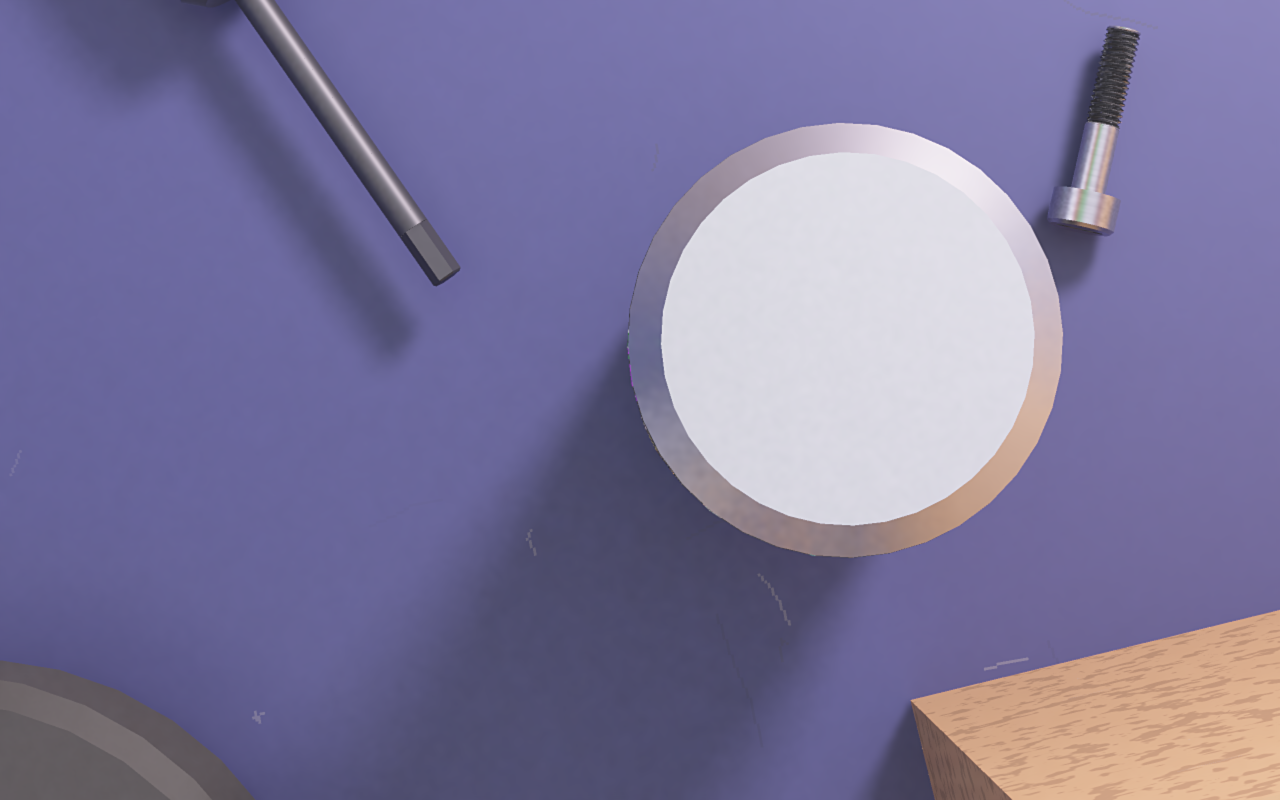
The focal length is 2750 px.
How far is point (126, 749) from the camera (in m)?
0.431
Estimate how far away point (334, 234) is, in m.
0.466
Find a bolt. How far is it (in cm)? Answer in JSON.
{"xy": [1098, 143], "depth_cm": 45.7}
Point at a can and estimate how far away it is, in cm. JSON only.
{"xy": [845, 340], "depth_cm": 33.1}
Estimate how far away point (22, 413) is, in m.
0.465
